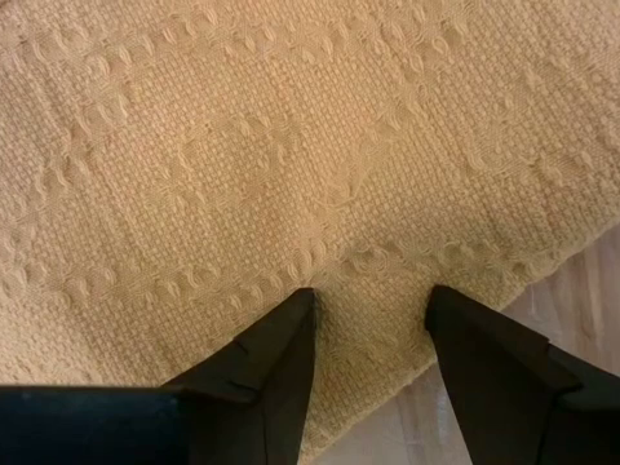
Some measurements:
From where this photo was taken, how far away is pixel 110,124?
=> 11.1 centimetres
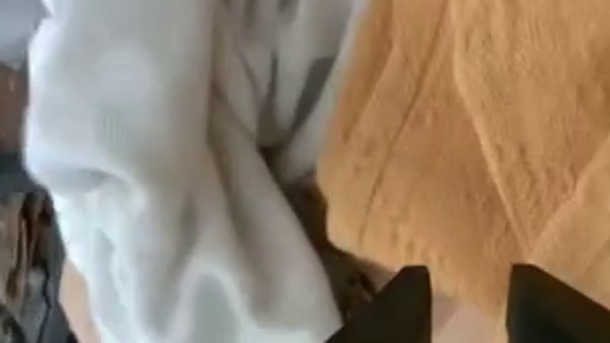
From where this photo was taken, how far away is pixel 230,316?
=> 24.8 centimetres
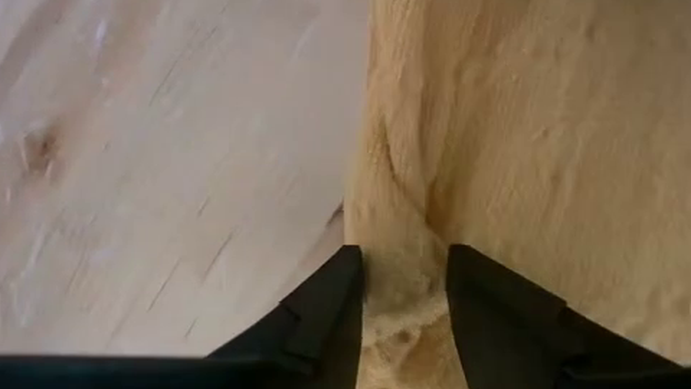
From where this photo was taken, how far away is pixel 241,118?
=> 16.3 centimetres
